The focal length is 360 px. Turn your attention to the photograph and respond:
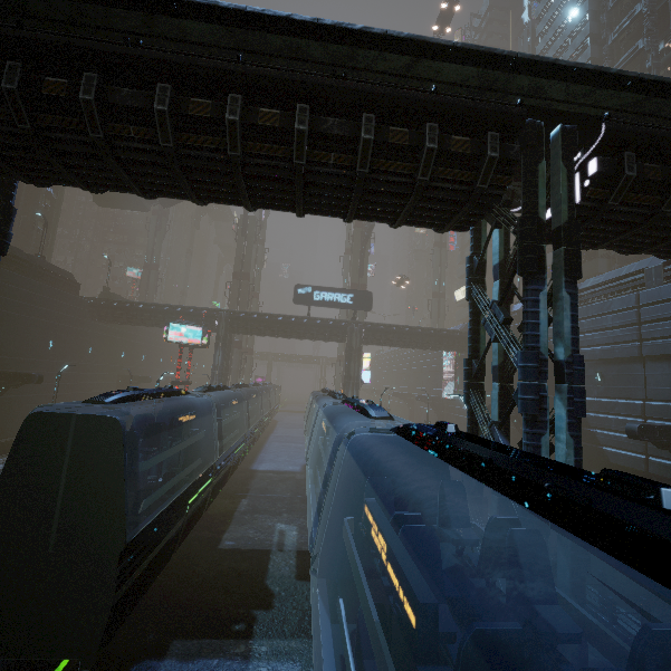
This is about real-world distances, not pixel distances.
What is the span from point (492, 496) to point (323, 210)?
8.99 meters

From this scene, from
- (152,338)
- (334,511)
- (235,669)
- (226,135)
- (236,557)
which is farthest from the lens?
(152,338)

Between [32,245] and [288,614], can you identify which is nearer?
[288,614]

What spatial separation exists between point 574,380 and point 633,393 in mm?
16955

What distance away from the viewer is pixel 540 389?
7.30 m

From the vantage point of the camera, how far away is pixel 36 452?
25.0ft

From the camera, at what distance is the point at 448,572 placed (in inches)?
201

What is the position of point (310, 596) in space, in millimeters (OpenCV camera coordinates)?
(-776, 8386, 11666)

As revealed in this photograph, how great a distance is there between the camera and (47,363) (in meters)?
30.2

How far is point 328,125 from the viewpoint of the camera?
719 centimetres

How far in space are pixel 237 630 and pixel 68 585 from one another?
4.78 metres

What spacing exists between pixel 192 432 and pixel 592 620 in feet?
43.3

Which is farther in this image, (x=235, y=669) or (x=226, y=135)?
(x=235, y=669)

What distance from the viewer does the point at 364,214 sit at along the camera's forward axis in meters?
9.48

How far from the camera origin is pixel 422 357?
54773 millimetres

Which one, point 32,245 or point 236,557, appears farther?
point 32,245

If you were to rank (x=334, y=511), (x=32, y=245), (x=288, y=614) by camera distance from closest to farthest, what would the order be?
1. (x=334, y=511)
2. (x=288, y=614)
3. (x=32, y=245)

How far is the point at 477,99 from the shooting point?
740 cm

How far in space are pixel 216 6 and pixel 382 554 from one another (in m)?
8.60

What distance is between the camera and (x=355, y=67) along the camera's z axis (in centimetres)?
717

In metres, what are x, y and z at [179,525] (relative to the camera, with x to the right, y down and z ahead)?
(-4.86, 5.91, 11.35)

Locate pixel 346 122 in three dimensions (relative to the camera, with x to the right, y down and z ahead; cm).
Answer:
(24, -438, 724)

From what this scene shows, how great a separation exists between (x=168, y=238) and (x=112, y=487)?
79.5m
